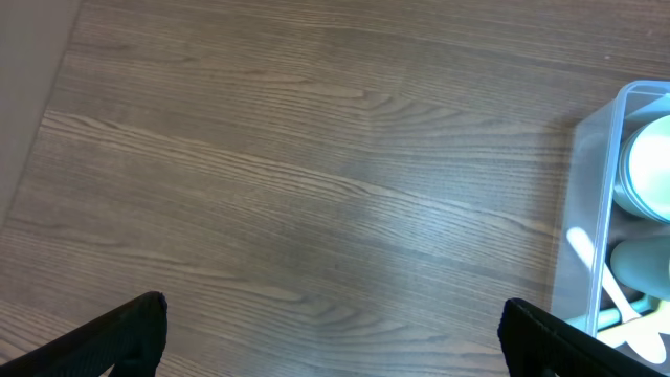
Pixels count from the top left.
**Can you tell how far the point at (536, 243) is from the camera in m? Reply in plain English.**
0.418 m, roughly.

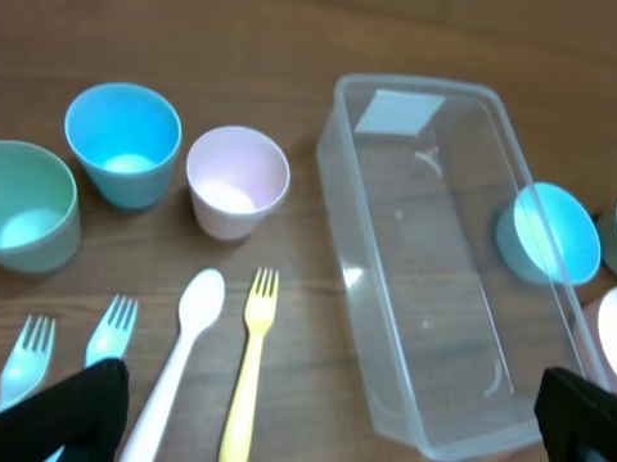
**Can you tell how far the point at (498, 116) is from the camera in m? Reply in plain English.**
0.408 m, roughly.

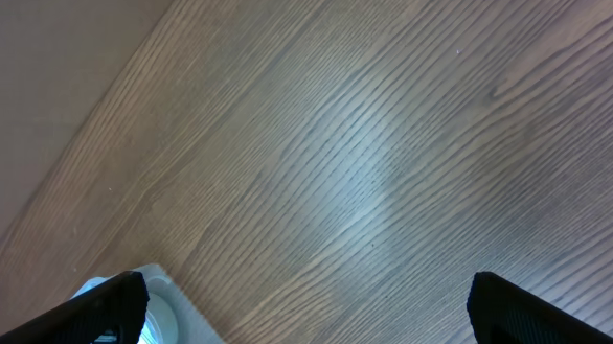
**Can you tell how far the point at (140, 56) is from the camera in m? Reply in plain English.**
0.468 m, roughly.

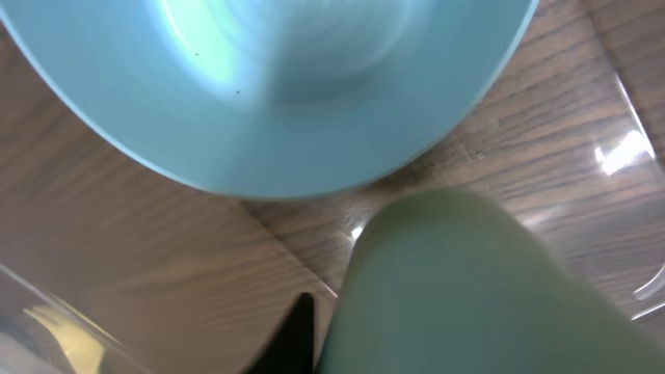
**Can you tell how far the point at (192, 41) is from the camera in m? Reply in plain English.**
0.130 m, roughly.

